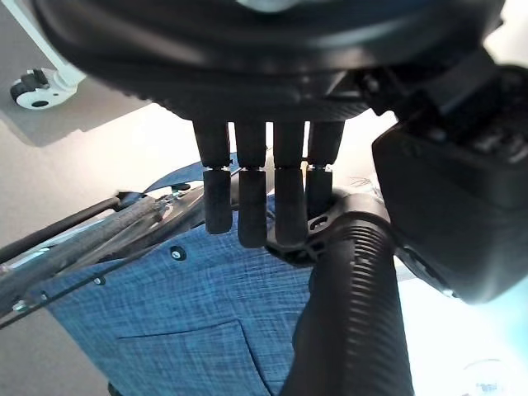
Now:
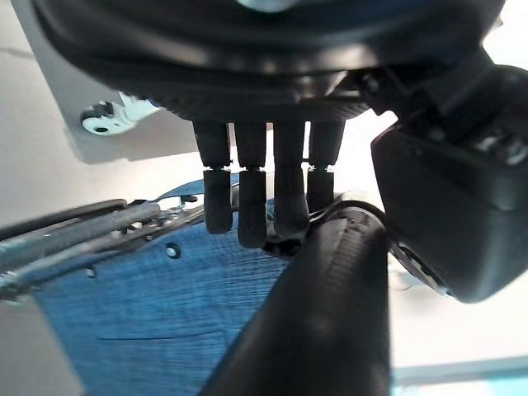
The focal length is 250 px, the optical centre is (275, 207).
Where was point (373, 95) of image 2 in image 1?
on the gripper
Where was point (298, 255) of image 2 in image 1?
on the gripper
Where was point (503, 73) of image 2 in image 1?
on the gripper
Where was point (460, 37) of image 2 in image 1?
on the gripper
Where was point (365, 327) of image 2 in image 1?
on the gripper
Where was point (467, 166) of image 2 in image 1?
on the gripper
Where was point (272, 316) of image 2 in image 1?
on the gripper
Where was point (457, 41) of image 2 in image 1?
on the gripper
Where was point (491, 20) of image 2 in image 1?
on the gripper
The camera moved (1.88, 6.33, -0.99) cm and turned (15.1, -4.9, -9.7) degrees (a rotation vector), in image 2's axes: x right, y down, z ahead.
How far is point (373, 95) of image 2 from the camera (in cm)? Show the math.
Match in image 1: it moves with the camera, so can't triangulate
Depth ~ 6.4 cm
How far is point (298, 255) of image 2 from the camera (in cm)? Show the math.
Match in image 1: it moves with the camera, so can't triangulate
Depth ~ 8.2 cm
